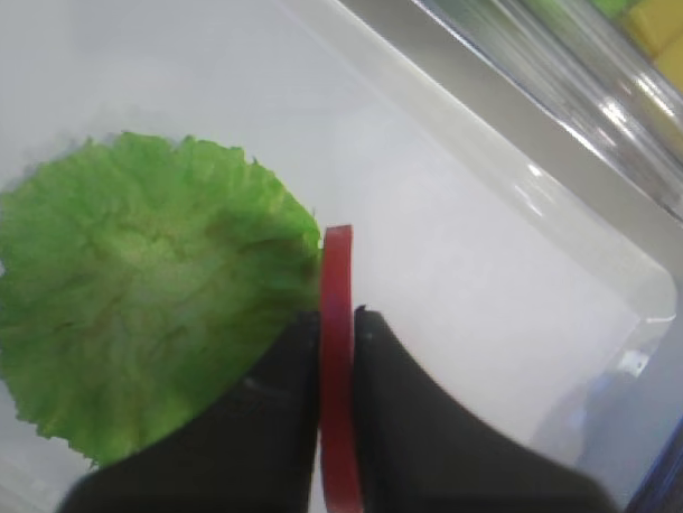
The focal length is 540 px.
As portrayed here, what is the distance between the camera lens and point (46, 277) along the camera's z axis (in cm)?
18.7

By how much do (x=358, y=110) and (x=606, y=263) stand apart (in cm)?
13.1

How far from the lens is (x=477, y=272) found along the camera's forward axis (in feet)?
0.781

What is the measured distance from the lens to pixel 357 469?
109 millimetres

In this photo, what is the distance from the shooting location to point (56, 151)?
204 millimetres

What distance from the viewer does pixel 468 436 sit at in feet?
0.228

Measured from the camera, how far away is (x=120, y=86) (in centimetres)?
20.7

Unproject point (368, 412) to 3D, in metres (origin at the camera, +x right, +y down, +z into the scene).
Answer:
(0.004, 0.025, 0.087)

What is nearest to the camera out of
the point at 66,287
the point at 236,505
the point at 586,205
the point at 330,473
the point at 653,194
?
the point at 236,505

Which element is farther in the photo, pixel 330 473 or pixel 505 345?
pixel 505 345

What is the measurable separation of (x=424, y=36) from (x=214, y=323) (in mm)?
137

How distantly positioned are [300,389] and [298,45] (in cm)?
17.2

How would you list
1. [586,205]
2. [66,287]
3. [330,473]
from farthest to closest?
1. [586,205]
2. [66,287]
3. [330,473]

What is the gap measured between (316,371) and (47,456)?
6.20 inches

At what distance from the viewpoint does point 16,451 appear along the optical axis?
0.206 meters

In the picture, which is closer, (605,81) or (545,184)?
(605,81)

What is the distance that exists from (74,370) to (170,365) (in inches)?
1.24

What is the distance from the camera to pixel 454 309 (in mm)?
237

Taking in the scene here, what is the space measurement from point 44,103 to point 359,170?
0.122 meters

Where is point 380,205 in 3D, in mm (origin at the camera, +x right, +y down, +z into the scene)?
(16, -21, 228)

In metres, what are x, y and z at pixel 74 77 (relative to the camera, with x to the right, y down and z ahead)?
(-0.100, -0.067, 0.204)

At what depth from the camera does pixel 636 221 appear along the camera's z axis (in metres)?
0.238
